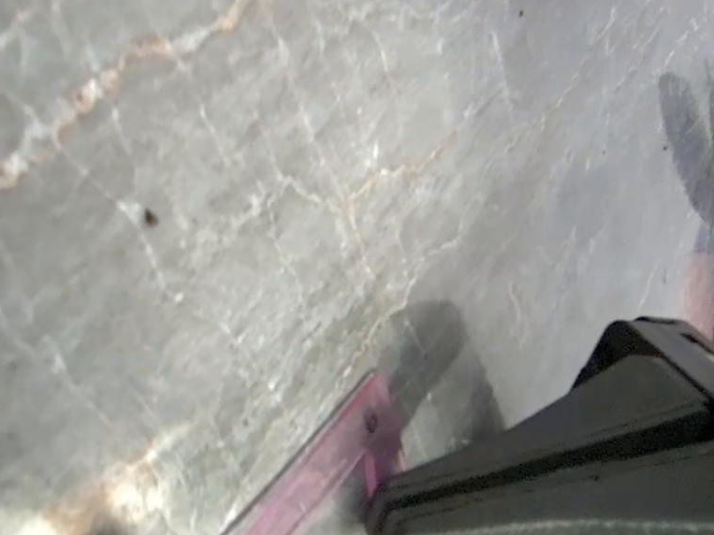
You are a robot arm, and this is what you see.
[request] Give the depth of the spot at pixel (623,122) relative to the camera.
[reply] 27.5 centimeters
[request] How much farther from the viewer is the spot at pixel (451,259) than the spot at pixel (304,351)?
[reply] 4.7 centimeters
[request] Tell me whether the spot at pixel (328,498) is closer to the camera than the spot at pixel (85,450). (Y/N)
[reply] N
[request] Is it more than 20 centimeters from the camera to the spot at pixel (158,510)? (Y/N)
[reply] N
